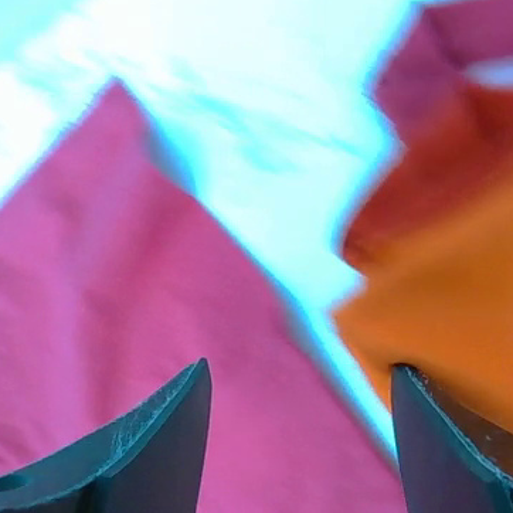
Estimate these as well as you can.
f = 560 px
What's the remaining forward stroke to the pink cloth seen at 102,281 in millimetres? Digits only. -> 103
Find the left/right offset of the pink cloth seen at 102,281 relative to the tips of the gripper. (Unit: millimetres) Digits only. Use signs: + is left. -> 97
